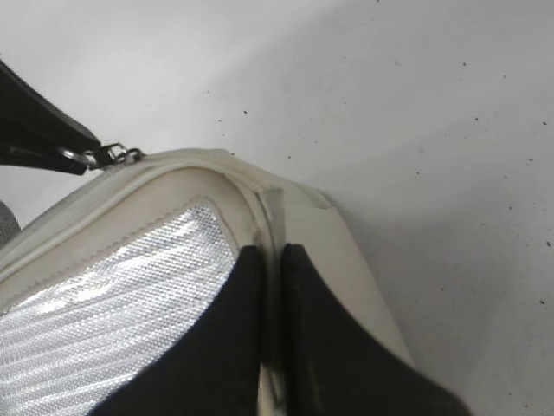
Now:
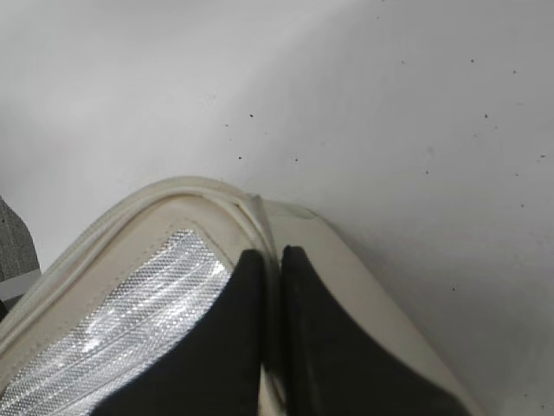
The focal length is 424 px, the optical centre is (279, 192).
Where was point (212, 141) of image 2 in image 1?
[203, 135]
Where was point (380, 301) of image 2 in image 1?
[369, 299]
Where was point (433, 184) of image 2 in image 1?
[424, 184]
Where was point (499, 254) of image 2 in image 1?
[487, 255]
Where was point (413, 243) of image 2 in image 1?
[403, 243]
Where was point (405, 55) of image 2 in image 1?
[400, 56]
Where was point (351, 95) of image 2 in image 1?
[346, 94]
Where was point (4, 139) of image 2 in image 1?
out of view
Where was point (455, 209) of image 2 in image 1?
[445, 209]
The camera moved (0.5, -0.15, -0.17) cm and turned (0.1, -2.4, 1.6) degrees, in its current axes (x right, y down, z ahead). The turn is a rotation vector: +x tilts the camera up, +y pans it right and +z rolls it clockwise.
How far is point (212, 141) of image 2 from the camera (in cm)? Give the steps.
In image 1: (203, 135)
Lens distortion: small
With the camera's turn undone = (203, 135) rotated by (-0.1, 2.4, -1.6) degrees = (220, 138)
Parallax in x = 220 - 212 = 8 px, too small to triangulate
Estimated depth ~ 26.7 cm
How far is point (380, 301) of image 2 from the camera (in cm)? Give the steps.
In image 1: (369, 299)
Lens distortion: small
With the camera's turn undone = (369, 299) rotated by (-0.1, 2.4, -1.6) degrees = (391, 298)
Parallax in x = 391 - 380 = 11 px
Pixels from centre = 391 - 279 = 112 px
Depth = (focal length * move right - pixels from centre * move ahead) / parallax = (424 * 0.5 - 112 * (-0.17)) / 11 = (212 - (-19.04)) / 11 = 231.04 / 11 = 21.0 cm
